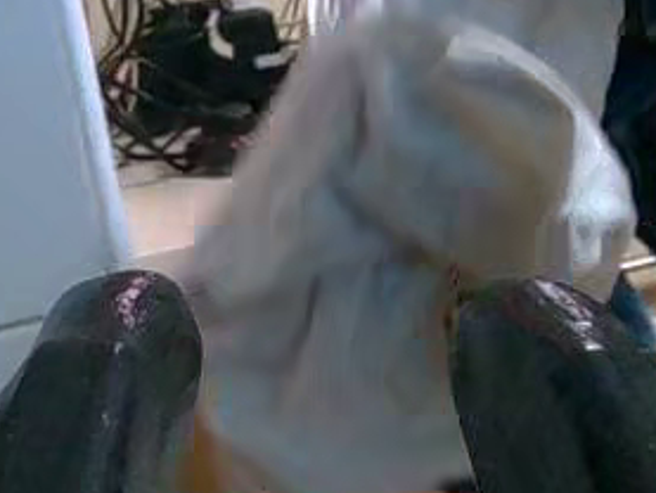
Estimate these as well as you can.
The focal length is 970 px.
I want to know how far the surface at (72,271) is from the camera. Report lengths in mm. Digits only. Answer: 369
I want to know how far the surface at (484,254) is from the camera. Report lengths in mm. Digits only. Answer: 336
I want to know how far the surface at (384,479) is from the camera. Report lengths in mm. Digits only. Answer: 376
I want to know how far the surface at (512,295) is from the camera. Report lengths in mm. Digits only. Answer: 96
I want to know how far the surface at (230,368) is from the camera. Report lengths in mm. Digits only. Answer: 388
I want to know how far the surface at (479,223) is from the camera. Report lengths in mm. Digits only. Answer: 332
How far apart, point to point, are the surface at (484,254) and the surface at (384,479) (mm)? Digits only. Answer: 102
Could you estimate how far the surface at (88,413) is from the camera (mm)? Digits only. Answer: 69
